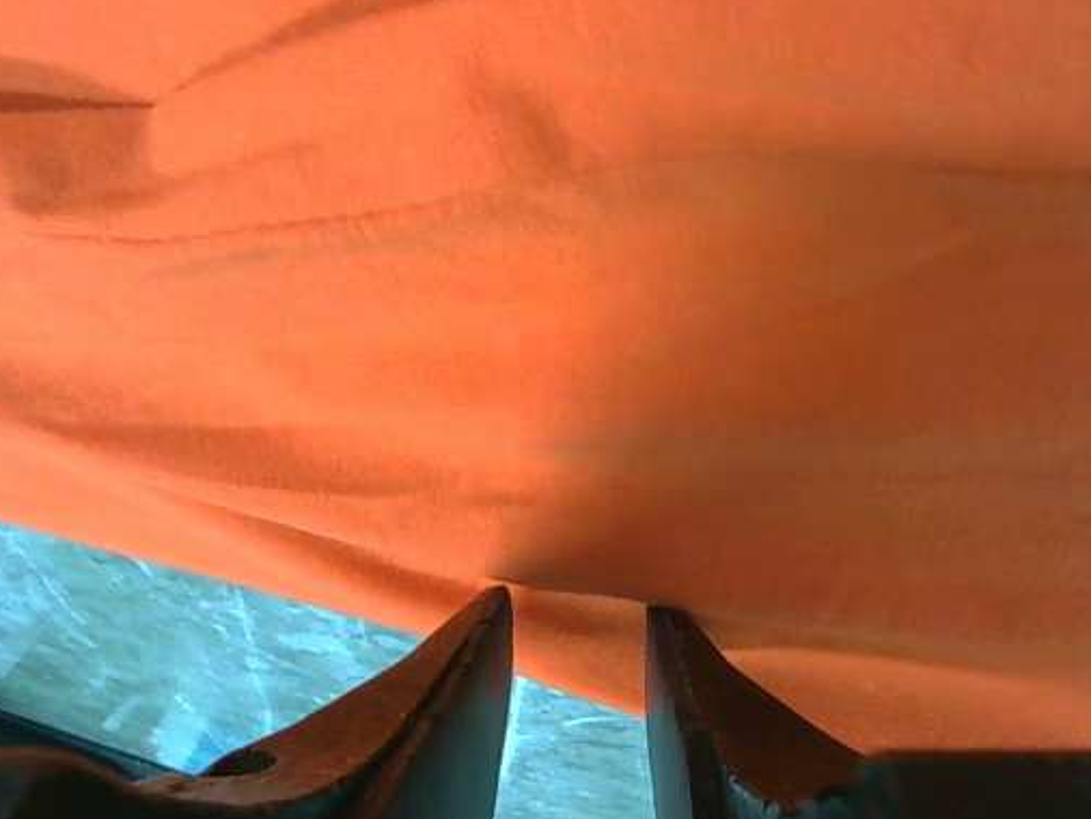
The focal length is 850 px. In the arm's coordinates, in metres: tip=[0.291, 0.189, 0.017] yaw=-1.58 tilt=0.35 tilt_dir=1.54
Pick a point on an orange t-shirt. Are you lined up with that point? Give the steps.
Orange t-shirt: pixel (826, 322)
Spot straight below the gripper: (585, 584)
Gap right in the image ≈ 0.030 m
Gap up in the image ≈ 0.064 m
Image right, in the arm's axes = (cos(yaw), sin(yaw)) = (cos(-1.58), sin(-1.58)) = (-0.009, -1.000)
Image up, in the arm's axes = (-sin(yaw), cos(yaw)) = (1.000, -0.009)
Move = gap right × image right + gap up × image up = 0.030 × (-0.009, -1.000) + 0.064 × (1.000, -0.009) = (0.064, -0.031) m
Target = tip + move = (0.291, 0.189) + (0.064, -0.031) = (0.355, 0.158) m
Distance to move = √(0.064² + (-0.031)²) = 0.071 m
Lined up (within 0.02 m)? 0.071 ≥ 0.02, so no
